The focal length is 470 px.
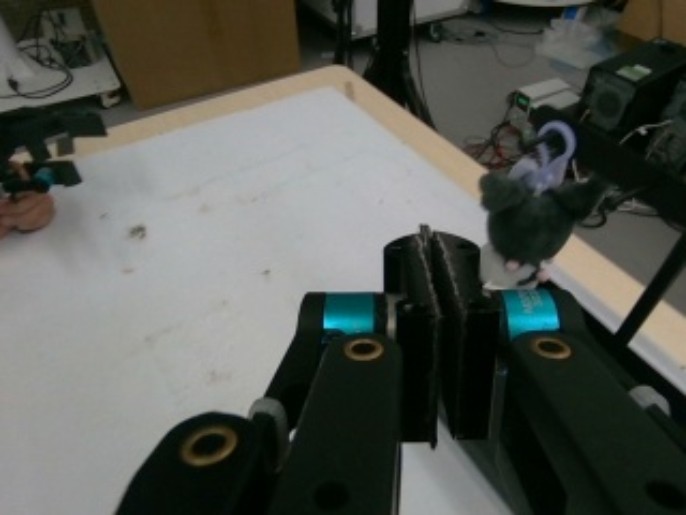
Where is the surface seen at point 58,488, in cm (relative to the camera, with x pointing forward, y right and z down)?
(33.7, -19.6, 16.0)

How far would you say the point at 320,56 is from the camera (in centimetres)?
219.1

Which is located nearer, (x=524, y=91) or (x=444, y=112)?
(x=524, y=91)

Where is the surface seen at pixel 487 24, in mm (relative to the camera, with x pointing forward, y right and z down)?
(2476, 792, -1271)

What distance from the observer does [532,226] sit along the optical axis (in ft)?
1.063

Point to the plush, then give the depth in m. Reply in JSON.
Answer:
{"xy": [537, 219], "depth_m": 0.323}

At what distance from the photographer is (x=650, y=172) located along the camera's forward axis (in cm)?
25.1

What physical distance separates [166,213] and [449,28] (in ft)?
7.727

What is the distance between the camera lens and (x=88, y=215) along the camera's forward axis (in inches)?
21.09

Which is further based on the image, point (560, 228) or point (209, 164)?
point (209, 164)

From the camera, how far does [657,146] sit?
149.6 cm

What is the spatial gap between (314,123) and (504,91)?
162.5 cm

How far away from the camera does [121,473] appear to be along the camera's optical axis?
342mm

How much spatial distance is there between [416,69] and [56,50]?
1.553m

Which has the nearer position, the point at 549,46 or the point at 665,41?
the point at 665,41

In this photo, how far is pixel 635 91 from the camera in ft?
4.274

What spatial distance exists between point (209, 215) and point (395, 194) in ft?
0.689

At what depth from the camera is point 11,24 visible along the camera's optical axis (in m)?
2.146
